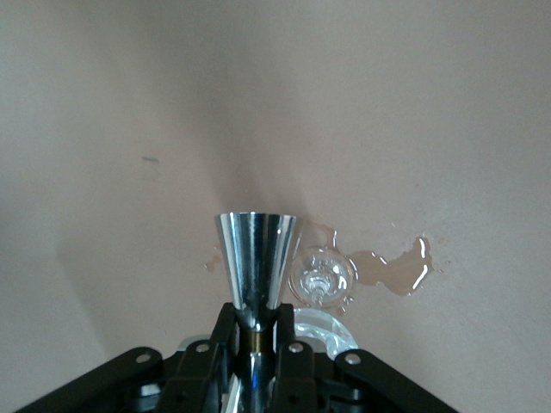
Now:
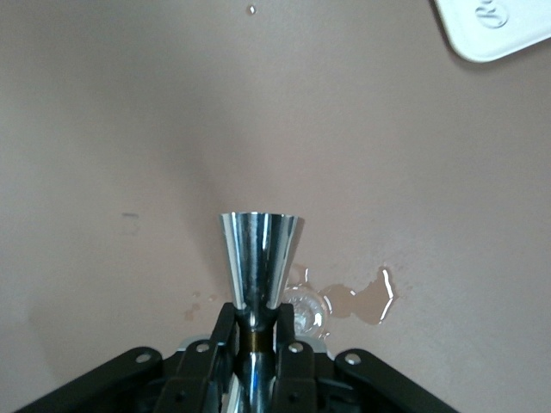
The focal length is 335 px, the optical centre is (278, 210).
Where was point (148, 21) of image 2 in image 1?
out of view
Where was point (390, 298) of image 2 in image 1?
[424, 270]
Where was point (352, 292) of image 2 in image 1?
[382, 260]
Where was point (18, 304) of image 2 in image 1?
[47, 239]
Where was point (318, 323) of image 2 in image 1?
[342, 287]
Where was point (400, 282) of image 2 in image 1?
[438, 255]
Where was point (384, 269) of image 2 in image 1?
[422, 240]
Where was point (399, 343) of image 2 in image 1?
[427, 317]
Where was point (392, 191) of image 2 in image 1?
[444, 153]
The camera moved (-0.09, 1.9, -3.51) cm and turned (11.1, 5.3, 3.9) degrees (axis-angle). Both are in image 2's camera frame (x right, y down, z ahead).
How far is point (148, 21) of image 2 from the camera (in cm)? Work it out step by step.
Match in image 1: out of view, so can't triangulate
Depth ~ 36.1 cm
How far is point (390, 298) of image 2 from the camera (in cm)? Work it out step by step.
Match in image 1: (424, 270)
Lens distortion: small
With the camera's turn undone = (424, 270) rotated by (-11.1, -5.3, -3.9) degrees = (401, 327)
Disparity in y = 327 - 298 = 29 px
Pixels from centre = 327 - 210 = 117 px
Depth = (focal length * move down - pixels from centre * move ahead) / disparity = (335 * 1.9 - 117 * (-3.51)) / 29 = (636.5 - (-410.67)) / 29 = 1047.17 / 29 = 36.1 cm
